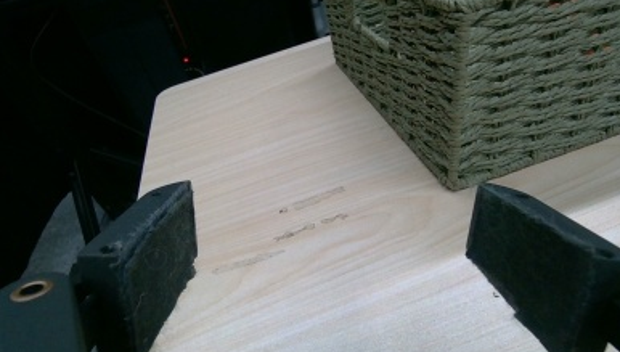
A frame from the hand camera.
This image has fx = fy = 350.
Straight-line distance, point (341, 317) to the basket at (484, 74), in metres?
Roughly 0.155 metres
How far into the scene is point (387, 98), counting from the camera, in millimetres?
Roughly 295 millimetres
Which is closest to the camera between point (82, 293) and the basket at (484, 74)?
Point (82, 293)
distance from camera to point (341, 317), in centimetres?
Roughly 19.1 centimetres
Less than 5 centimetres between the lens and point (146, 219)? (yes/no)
No
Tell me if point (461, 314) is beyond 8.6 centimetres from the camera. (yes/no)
Yes
